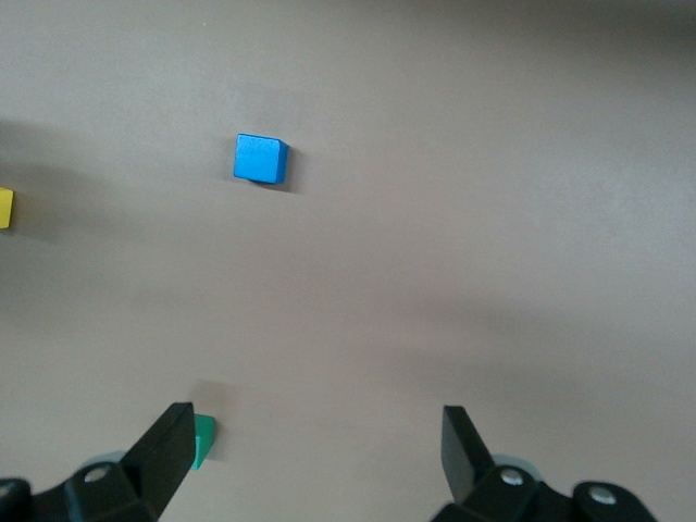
depth from camera for pixel (305,488)
Answer in a sentence.
Answer:
The depth is 23.4 in.
depth from camera for pixel (198,252)
Answer in a sentence.
Answer:
The depth is 21.3 in.
depth from camera for pixel (604,300)
Answer in a sentence.
Answer:
The depth is 21.1 in.
depth from camera for pixel (395,390)
Answer in a sentence.
Answer:
The depth is 22.2 in.
depth from camera for pixel (390,128)
Answer in a sentence.
Answer:
The depth is 20.0 in.
depth from camera for pixel (667,196)
Answer in a sentence.
Answer:
The depth is 20.1 in.
In this picture, how far from the camera is pixel (122,112)? Tell me briefly.
Answer:
Approximately 20.3 in.
